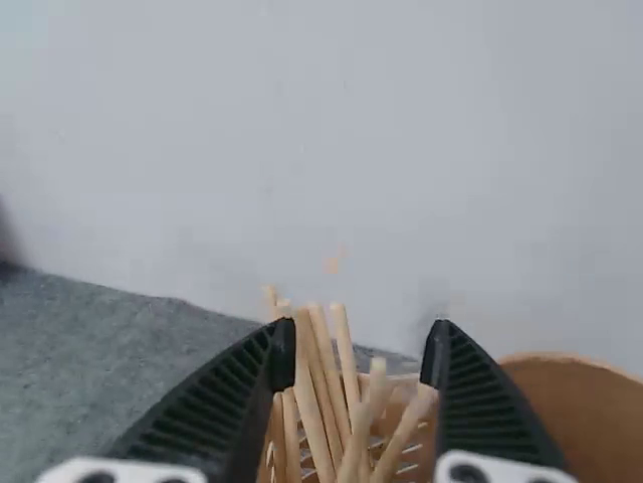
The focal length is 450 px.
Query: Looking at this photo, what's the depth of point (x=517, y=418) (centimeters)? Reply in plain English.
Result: Along the camera's viewing axis, point (x=517, y=418) is 8.5cm out.
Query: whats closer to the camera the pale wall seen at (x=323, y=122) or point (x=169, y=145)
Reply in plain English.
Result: Of the two, the pale wall seen at (x=323, y=122) and point (x=169, y=145), the one nearest the camera is the pale wall seen at (x=323, y=122).
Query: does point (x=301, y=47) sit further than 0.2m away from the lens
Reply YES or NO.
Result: YES.
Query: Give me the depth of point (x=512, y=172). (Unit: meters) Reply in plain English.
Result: Point (x=512, y=172) has a depth from the camera of 0.294m.
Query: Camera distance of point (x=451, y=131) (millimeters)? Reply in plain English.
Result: Looking through the camera, point (x=451, y=131) is about 290mm away.
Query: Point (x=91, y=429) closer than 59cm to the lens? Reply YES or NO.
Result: YES.
